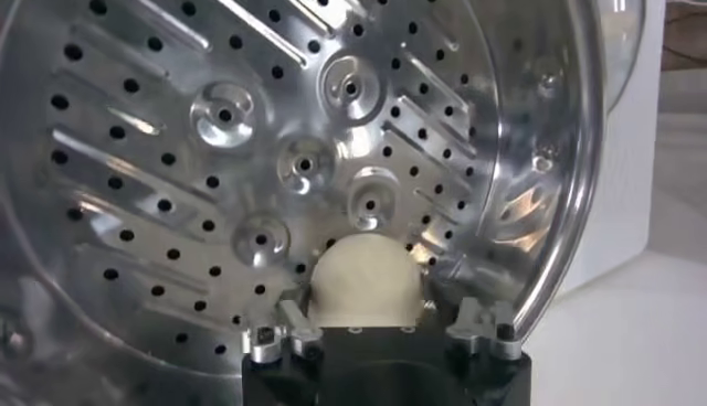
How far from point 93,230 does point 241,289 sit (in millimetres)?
92

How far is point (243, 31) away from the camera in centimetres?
20.8

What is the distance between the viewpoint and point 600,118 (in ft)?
0.61

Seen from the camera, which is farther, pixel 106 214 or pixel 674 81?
pixel 674 81

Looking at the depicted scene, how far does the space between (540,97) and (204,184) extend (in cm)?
20.5

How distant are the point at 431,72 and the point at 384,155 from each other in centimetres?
6.3

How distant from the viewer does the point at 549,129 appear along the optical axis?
212mm

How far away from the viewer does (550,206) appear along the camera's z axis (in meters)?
0.22

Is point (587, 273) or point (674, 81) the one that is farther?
point (674, 81)

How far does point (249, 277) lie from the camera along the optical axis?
239mm

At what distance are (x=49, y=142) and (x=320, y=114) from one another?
0.15m

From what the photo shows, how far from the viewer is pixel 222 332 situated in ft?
0.79

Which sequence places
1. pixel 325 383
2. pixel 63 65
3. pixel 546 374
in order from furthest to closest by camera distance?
pixel 546 374
pixel 63 65
pixel 325 383

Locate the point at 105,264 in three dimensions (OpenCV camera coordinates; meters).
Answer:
(-0.149, 0.032, 0.214)

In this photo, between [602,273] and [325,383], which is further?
[602,273]

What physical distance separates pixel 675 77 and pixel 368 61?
4.482 feet

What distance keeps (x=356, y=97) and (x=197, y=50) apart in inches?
3.79

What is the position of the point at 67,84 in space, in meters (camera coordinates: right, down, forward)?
(-0.150, -0.065, 0.187)

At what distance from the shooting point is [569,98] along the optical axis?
0.19 metres

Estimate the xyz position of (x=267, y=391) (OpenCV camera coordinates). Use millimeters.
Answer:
(-32, 65, 130)

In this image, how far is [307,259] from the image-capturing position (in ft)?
0.80

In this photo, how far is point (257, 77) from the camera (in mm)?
217

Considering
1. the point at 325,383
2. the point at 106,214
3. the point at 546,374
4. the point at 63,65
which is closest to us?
the point at 325,383
